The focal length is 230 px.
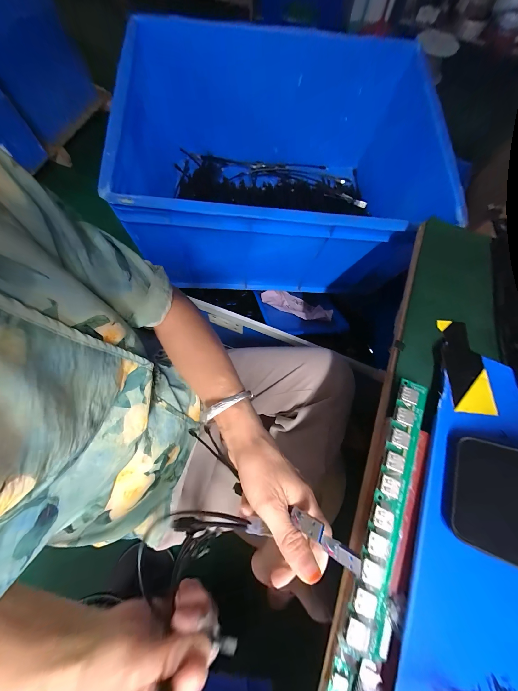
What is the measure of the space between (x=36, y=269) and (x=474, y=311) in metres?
0.404

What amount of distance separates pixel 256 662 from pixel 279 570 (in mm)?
539

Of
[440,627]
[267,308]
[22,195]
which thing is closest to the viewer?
[22,195]

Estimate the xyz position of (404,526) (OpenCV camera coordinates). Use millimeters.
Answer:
(117, 145, 183)

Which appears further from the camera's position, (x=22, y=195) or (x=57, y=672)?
(x=57, y=672)

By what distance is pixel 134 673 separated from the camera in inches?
6.71

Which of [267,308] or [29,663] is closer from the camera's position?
[29,663]

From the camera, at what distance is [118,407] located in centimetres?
24.8

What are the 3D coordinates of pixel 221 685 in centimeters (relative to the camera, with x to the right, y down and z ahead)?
(-7.1, 64.6, 43.6)

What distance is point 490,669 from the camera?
0.152 m

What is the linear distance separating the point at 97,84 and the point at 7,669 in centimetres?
227.4

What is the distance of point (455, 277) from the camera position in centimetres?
27.9

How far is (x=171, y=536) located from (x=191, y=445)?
0.141 metres

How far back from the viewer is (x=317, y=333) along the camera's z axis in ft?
1.907

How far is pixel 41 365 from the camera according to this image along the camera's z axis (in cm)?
15.1

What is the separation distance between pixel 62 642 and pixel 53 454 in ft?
0.575

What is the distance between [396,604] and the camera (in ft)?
0.543

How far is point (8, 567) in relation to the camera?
0.183 m

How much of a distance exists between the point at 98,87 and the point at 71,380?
6.777ft

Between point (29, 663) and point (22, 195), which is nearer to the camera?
point (22, 195)

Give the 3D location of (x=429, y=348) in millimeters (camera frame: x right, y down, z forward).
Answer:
(181, 3, 243)

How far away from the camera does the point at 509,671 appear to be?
15.3 cm

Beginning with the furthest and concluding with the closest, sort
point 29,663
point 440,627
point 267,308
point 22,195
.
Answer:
1. point 267,308
2. point 29,663
3. point 440,627
4. point 22,195
